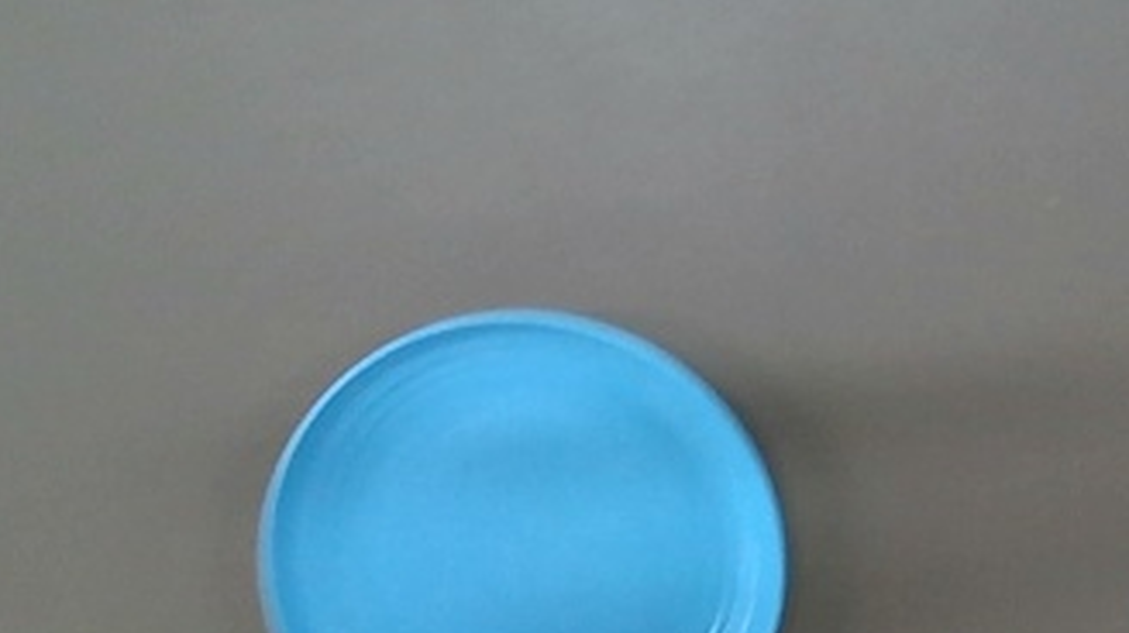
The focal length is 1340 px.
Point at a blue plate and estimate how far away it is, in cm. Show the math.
Position in the image: (524, 572)
Opposite edges: (259, 564), (783, 564)
Span in the image = 783 - 259 = 524 px
Physical span ≈ 19.8 cm
Distance = focal length * physical span / span in the image = 1340 * 19.8 / 524 = 50.6 cm
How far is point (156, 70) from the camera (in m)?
0.486
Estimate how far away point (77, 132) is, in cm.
49.1
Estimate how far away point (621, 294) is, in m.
0.505
